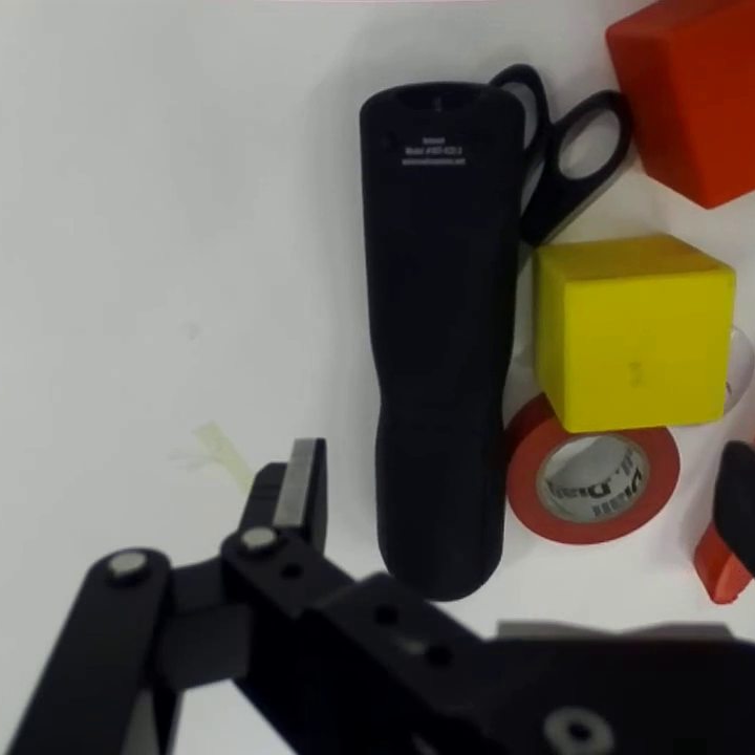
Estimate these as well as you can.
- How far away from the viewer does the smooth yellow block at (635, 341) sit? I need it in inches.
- 8.4 inches
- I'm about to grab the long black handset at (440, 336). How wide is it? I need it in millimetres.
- 48 millimetres
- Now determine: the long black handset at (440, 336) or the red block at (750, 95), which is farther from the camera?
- the long black handset
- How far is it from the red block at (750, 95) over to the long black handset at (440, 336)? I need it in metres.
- 0.109 metres
